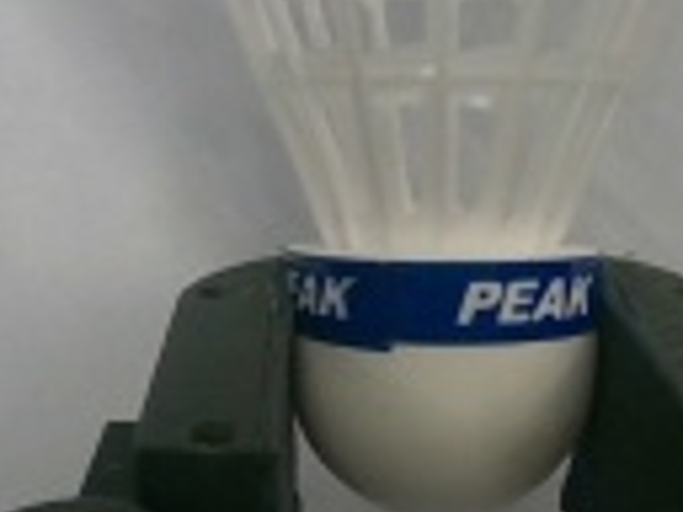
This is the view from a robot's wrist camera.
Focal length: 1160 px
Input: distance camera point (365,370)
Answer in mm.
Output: Around 93 millimetres
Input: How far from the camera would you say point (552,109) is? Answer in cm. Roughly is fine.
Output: Around 9 centimetres
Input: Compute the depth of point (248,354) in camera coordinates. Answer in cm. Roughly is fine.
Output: Around 9 centimetres
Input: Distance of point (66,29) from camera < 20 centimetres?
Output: Yep
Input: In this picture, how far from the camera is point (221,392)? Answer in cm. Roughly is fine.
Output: Around 8 centimetres
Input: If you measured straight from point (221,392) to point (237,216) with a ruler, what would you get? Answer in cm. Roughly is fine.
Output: Around 5 centimetres
